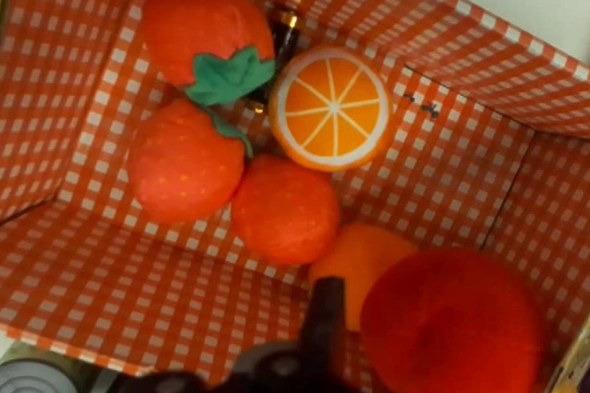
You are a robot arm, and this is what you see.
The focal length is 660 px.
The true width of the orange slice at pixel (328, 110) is five centimetres.
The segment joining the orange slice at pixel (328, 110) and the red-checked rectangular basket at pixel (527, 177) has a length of twelve centimetres.
